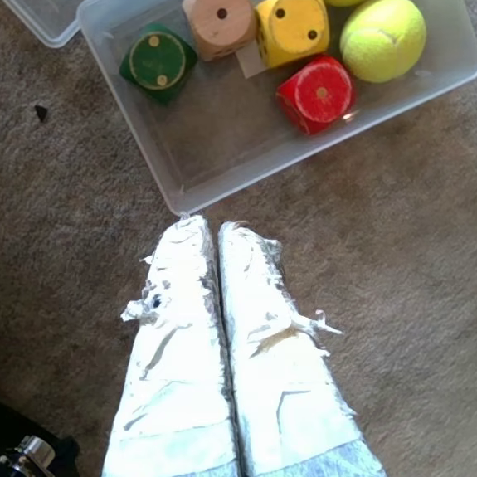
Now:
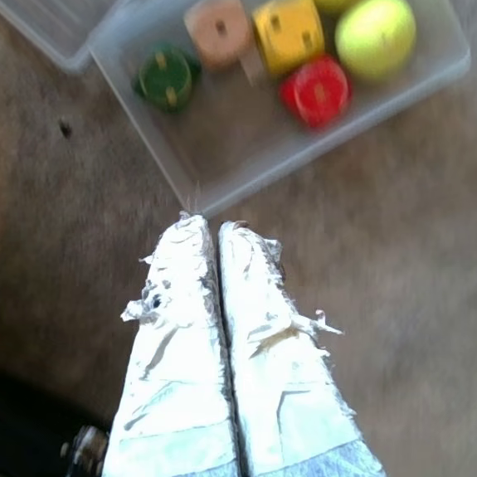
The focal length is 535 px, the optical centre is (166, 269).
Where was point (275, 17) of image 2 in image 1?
[280, 11]
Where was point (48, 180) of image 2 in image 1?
[17, 169]
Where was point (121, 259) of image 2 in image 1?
[91, 263]
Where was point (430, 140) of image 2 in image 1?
[430, 161]
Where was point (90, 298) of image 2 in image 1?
[52, 303]
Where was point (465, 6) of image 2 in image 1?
[473, 24]
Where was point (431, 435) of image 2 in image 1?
out of view
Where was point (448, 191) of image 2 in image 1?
[445, 216]
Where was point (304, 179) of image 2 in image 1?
[295, 190]
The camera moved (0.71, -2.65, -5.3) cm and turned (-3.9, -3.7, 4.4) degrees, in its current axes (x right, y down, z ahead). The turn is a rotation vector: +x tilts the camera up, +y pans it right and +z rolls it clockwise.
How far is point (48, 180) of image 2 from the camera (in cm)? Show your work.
Match in image 1: (17, 169)
Lens distortion: small
Without the rotation = (17, 169) rotated by (3.9, 3.7, -4.4) degrees = (43, 143)
Parallax in y = 143 - 180 = -37 px
Pixels from centre = 143 - 269 = -126 px
Depth = (focal length × move down - pixels from centre × move ahead) / parallax = (535 × (-2.65) - (-126) × (-5.3)) / (-37) = (-1417.75 - 667.8) / (-37) = -2085.55 / (-37) = 56.4 cm
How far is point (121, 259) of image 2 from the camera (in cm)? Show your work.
Match in image 1: (91, 263)
Lens distortion: small
Without the rotation = (91, 263) rotated by (3.9, 3.7, -4.4) degrees = (124, 231)
Parallax in y = 231 - 259 = -28 px
Pixels from centre = 231 - 269 = -38 px
Depth = (focal length × move down - pixels from centre × move ahead) / parallax = (535 × (-2.65) - (-38) × (-5.3)) / (-28) = (-1417.75 - 201.4) / (-28) = -1619.15 / (-28) = 57.8 cm
